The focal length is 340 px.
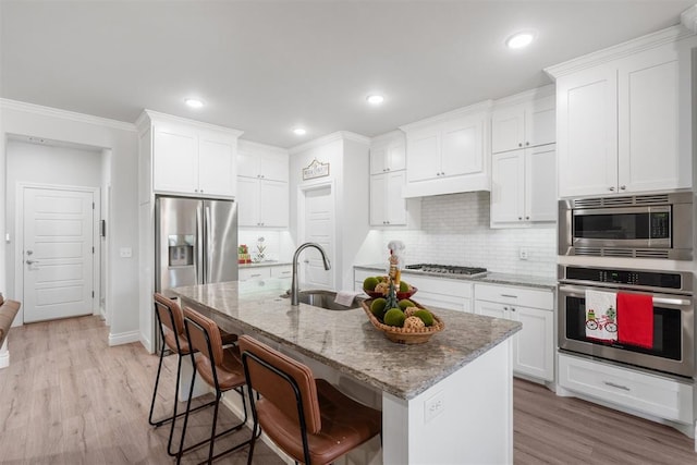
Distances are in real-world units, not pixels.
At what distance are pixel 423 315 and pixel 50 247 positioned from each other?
20.4ft

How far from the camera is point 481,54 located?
255 cm

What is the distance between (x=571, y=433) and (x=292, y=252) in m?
4.02

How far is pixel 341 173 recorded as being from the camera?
176 inches

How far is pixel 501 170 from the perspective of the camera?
135 inches

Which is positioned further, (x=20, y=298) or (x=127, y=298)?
(x=20, y=298)

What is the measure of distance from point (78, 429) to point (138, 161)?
3.03 meters

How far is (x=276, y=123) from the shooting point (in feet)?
13.5

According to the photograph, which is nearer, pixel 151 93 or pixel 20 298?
pixel 151 93

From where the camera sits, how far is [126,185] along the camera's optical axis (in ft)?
13.6

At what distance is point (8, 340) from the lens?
409cm

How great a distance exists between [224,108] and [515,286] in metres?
3.41

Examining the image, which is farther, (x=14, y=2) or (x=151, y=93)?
(x=151, y=93)

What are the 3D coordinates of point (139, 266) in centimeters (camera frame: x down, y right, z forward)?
(42, -259, 419)

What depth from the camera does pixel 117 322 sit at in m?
4.09

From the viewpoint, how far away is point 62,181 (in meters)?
5.26

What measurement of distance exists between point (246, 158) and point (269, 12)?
3059 millimetres

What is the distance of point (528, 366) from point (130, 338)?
447 cm

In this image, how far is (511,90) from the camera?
10.5ft

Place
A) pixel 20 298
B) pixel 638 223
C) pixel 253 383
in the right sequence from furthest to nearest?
pixel 20 298 > pixel 638 223 > pixel 253 383

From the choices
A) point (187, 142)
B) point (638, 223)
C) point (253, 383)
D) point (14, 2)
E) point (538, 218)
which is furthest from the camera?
point (187, 142)

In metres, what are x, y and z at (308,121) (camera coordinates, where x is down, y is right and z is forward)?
(-1.34, -0.48, 4.05)

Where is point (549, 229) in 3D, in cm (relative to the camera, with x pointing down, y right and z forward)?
(-3, 197, 331)
